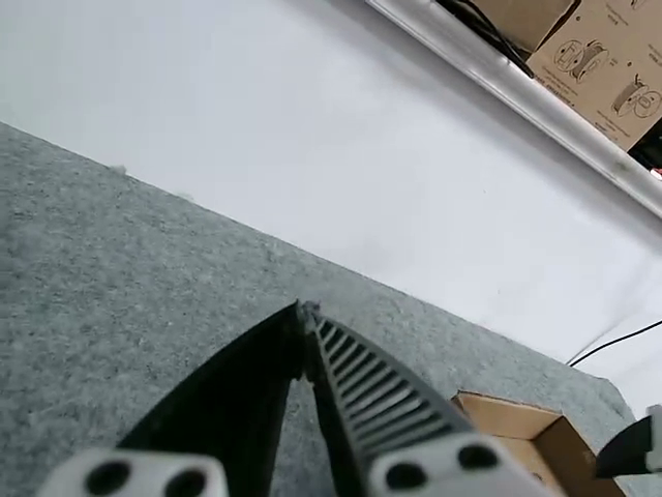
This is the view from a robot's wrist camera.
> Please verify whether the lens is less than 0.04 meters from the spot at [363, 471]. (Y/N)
N
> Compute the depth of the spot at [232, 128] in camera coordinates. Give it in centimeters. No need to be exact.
That's 41 centimeters.
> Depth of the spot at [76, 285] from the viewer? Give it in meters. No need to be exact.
Around 0.29 meters.
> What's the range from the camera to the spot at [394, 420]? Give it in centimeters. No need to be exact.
It's roughly 9 centimeters from the lens.
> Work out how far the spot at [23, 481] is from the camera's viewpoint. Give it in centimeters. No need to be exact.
It's roughly 19 centimeters from the lens.
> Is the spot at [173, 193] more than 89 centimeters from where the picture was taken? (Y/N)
N
